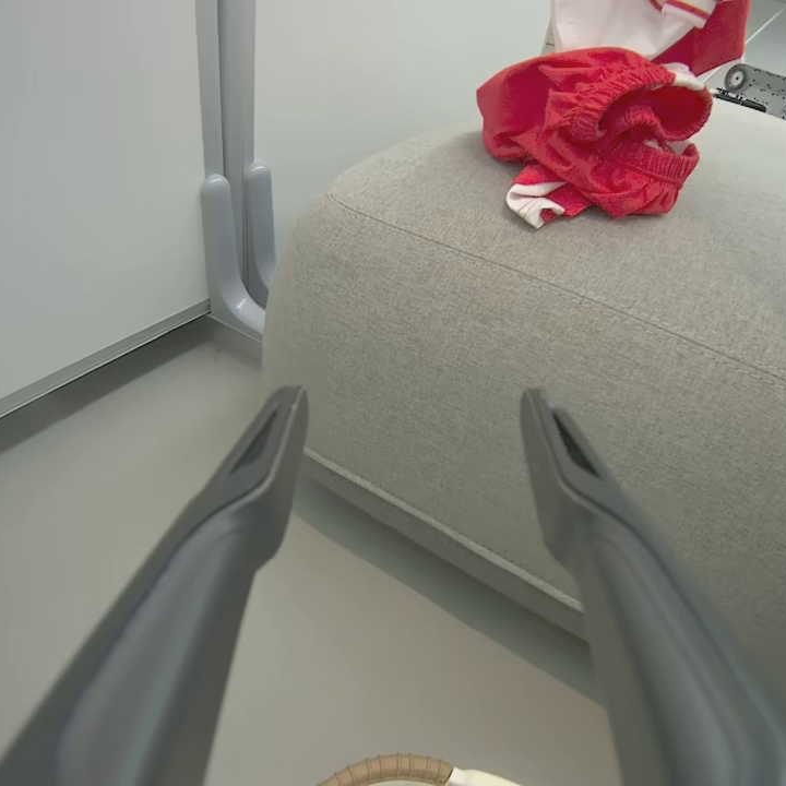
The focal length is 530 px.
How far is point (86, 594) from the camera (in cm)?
45.1
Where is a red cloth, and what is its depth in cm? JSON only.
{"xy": [588, 110], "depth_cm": 31.5}
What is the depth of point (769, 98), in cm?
244.1
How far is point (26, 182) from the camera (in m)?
0.441
